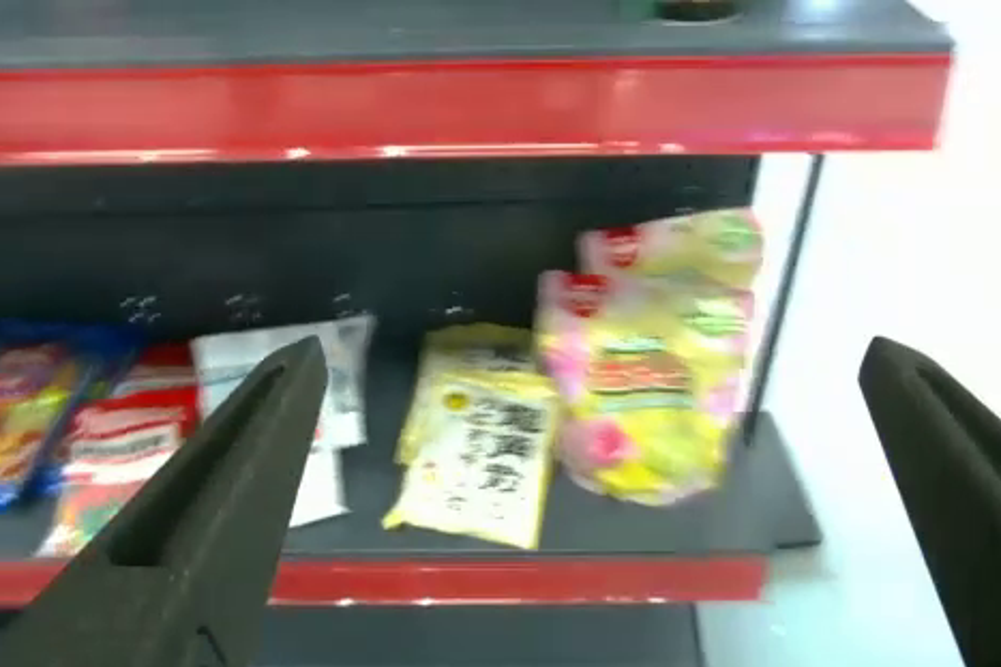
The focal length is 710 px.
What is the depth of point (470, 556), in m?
0.612
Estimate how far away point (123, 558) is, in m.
0.080
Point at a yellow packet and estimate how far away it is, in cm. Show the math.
Pixel: (474, 494)
Opposite edges: (419, 445), (550, 464)
Size in pixels = sqrt((550 - 419)**2 + (464 - 445)**2) = 132 px
Real size ~ 12.5 cm
Distance = focal length * real size / size in pixels = 710 * 12.5 / 132 = 67.2 cm
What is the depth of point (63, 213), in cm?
70.8
